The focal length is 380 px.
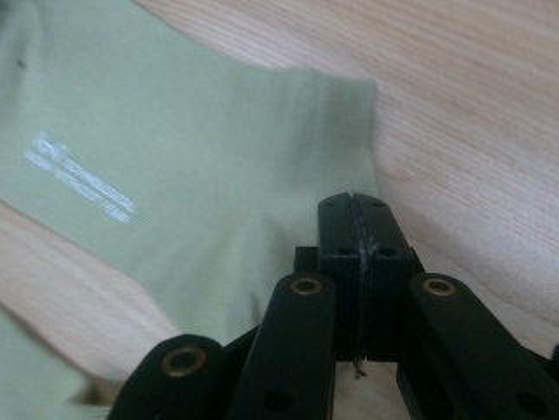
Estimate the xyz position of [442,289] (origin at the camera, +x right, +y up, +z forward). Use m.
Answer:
(0.032, -0.015, 0.071)

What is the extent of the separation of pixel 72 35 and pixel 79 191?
58mm

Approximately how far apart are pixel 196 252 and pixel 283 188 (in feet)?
0.13

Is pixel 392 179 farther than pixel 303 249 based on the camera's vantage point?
Yes

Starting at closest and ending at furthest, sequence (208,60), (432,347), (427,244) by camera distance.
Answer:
(432,347)
(427,244)
(208,60)

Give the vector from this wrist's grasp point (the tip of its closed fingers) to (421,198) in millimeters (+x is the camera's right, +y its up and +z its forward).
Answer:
(26, 10, 4)

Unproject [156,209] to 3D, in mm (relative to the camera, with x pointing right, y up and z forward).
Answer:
(-39, 0, 127)

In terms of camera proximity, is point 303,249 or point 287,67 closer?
point 303,249

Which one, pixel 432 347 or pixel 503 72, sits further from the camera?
pixel 503 72

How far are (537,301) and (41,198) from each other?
161 mm

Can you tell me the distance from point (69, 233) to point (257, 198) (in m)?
0.07

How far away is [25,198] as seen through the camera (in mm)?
134

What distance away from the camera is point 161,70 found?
0.14 meters

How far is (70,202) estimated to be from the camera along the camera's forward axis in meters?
0.13

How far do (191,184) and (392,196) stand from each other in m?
0.07

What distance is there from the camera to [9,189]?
136 millimetres

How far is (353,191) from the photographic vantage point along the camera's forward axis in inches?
3.88

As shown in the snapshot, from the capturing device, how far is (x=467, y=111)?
0.12m

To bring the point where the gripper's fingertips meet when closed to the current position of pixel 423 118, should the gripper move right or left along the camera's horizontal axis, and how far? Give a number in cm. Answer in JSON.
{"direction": "right", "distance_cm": 2.9}

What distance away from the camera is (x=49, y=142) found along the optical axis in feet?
0.45

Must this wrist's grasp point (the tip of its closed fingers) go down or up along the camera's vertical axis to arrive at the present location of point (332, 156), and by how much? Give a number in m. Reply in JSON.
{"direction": "up", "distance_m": 0.021}

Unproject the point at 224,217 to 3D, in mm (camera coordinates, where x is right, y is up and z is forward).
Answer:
(-15, -2, 110)

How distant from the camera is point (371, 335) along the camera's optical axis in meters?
0.08

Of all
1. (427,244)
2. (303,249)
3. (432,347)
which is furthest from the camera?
(427,244)

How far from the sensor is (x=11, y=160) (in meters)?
0.14

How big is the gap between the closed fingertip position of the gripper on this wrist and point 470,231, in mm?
40

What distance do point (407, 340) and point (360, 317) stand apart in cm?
1.0
